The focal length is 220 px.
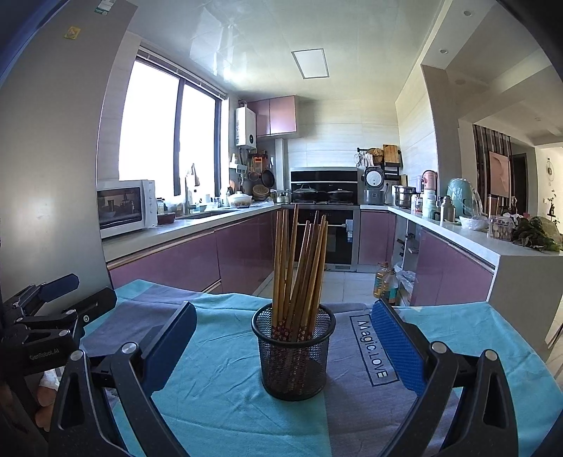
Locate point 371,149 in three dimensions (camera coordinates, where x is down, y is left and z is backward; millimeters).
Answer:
(-1246, -1169, -2489)

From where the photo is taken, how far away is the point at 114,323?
0.303 metres

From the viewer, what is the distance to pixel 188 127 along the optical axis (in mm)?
1755

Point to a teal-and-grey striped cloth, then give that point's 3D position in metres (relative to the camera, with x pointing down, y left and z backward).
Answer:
[218,368], at (0.168, 0.086, -0.246)

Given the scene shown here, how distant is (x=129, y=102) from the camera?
0.998 m

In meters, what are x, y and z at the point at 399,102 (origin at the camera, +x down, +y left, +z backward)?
(-1.835, -1.512, -2.070)

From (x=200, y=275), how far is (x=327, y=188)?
2.012 m

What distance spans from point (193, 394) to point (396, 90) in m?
3.053

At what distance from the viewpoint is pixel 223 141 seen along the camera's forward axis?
2.258 metres

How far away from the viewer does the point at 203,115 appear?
195.9cm

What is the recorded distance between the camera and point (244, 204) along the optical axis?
2.110 meters

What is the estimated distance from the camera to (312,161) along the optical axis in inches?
109.43

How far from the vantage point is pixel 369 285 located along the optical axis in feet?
6.824

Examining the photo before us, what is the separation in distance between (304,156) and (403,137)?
137.9 cm

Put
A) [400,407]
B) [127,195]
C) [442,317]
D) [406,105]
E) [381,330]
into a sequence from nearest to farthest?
[381,330] < [400,407] < [442,317] < [127,195] < [406,105]

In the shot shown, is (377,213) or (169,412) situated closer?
(169,412)

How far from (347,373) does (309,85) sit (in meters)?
2.763

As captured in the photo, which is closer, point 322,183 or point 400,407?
point 400,407
